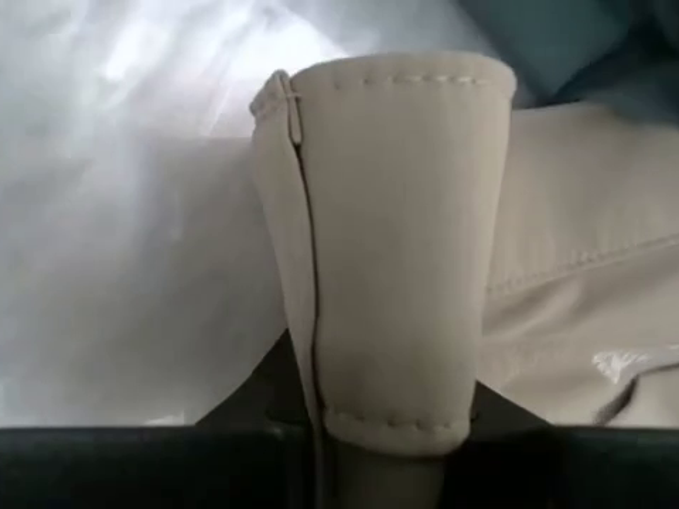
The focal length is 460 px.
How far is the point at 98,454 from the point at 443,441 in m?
0.043

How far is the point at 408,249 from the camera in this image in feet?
0.200

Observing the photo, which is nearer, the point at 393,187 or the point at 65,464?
the point at 65,464

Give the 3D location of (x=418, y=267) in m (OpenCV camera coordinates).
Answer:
(0.010, 0.002, 0.061)

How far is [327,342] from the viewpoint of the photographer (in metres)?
0.065

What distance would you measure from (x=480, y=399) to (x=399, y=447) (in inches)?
0.56

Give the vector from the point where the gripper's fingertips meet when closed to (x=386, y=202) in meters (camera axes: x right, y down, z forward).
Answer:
(0.005, -0.026, -0.049)

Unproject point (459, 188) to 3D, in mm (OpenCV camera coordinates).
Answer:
(16, -9, 62)

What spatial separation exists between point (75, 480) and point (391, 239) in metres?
0.043

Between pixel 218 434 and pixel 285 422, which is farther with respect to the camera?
pixel 285 422

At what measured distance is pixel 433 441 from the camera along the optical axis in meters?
0.062

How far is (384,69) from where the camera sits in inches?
2.29

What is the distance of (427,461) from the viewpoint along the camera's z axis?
0.209 ft

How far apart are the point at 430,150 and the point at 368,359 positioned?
29 mm

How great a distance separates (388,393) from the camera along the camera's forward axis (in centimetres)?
6.3

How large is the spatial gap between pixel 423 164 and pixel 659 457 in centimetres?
3.8

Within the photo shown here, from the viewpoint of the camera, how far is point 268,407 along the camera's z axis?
0.202ft

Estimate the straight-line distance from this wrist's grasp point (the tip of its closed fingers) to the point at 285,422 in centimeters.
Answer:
5.2

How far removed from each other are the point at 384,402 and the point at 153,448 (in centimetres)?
3.6

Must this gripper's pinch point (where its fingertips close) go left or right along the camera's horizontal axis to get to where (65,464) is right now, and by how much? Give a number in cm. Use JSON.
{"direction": "left", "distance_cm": 2.3}

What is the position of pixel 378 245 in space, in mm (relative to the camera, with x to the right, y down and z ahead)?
(5, -1, 61)

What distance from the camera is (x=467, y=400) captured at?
65mm

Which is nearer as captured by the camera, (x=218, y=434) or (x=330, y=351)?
(x=218, y=434)

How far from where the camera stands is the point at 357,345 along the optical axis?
63 millimetres
